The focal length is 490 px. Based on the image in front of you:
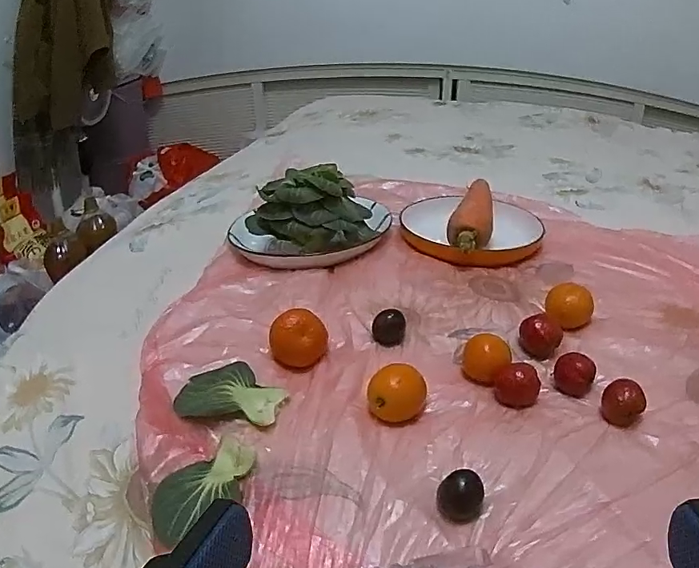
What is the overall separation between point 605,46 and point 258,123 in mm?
1504

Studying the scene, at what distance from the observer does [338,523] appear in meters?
0.252

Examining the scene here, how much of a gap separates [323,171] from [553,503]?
1.338 feet

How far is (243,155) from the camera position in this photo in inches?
39.14

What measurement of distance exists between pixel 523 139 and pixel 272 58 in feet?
4.387

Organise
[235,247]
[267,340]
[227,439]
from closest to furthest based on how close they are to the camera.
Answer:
[227,439]
[267,340]
[235,247]

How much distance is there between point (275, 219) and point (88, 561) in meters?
0.365

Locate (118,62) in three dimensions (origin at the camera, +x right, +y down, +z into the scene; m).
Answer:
(-1.010, -0.947, 1.762)

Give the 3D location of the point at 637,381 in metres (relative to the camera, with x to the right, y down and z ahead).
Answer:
(0.224, 0.072, 0.331)

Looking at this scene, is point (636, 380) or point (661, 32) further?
point (661, 32)

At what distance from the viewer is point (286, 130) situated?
117.3 centimetres

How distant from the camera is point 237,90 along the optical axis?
6.691 feet

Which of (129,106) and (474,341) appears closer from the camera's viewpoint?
(474,341)

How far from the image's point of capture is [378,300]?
443 mm

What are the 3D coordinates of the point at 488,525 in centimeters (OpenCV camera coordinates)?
(7.3, 13.3, 24.0)

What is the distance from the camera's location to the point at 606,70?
5.609ft

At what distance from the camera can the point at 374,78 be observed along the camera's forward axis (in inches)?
76.59

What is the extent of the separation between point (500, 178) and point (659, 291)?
37.6 centimetres

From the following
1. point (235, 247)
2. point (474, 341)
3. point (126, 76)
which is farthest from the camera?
point (126, 76)

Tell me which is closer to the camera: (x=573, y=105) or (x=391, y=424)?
(x=391, y=424)

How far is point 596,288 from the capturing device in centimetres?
45.6

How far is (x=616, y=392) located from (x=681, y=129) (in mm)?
2070

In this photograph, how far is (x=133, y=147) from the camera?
1.981m
